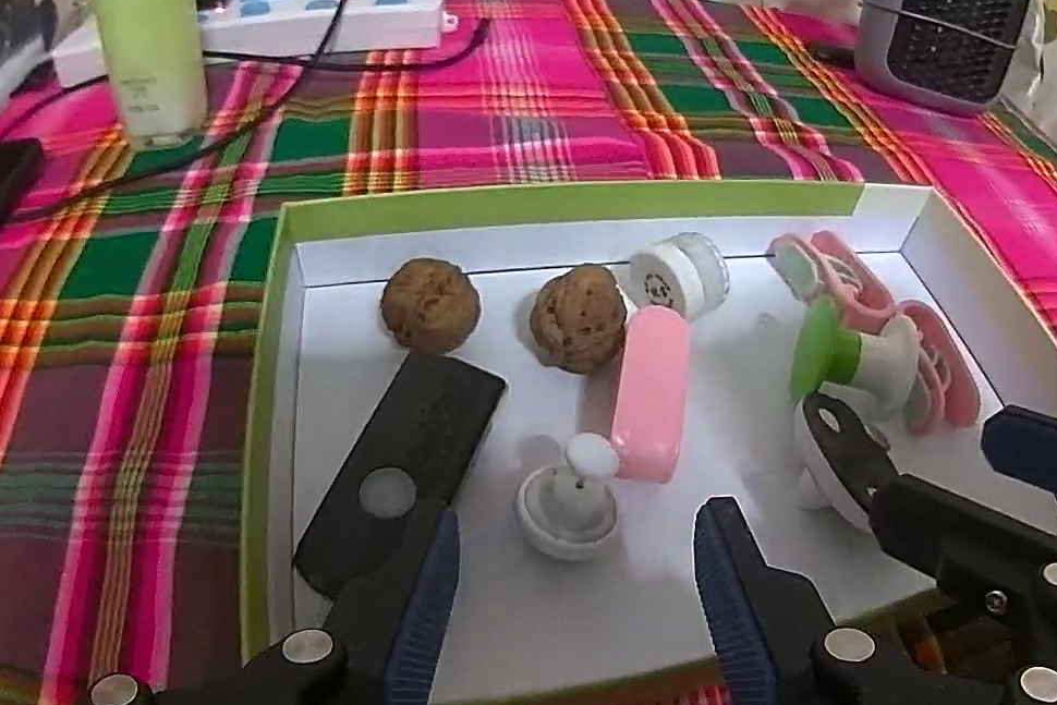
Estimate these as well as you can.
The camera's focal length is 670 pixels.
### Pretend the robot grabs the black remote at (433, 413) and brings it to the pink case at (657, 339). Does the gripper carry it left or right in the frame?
right

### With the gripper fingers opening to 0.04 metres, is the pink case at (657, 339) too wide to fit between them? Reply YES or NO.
NO

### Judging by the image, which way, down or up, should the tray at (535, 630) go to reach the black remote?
up

